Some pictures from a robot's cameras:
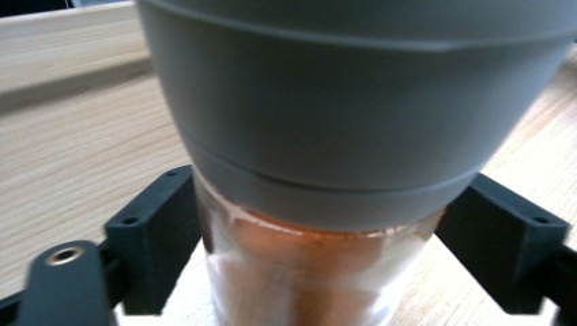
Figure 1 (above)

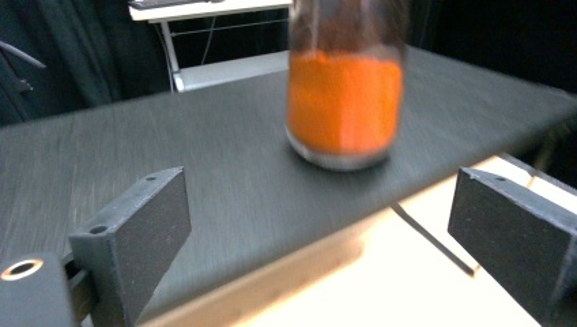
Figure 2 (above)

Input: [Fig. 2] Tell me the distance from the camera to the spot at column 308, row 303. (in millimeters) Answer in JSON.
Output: {"answer_mm": 303}
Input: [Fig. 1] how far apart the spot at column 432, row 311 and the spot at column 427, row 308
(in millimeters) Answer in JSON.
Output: {"answer_mm": 2}
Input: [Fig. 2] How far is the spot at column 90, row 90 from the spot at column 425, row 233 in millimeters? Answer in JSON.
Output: {"answer_mm": 1958}
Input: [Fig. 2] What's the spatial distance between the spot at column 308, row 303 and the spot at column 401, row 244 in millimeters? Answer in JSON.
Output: {"answer_mm": 136}
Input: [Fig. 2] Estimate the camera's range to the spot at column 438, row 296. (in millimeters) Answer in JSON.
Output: {"answer_mm": 306}
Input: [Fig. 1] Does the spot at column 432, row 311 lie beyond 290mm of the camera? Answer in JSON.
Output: {"answer": false}
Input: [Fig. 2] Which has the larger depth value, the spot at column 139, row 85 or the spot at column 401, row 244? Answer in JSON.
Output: {"answer": "spot at column 139, row 85"}
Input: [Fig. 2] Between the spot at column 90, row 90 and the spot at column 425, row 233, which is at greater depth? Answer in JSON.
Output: {"answer": "spot at column 90, row 90"}
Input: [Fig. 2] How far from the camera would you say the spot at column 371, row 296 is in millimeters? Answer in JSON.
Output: {"answer_mm": 307}
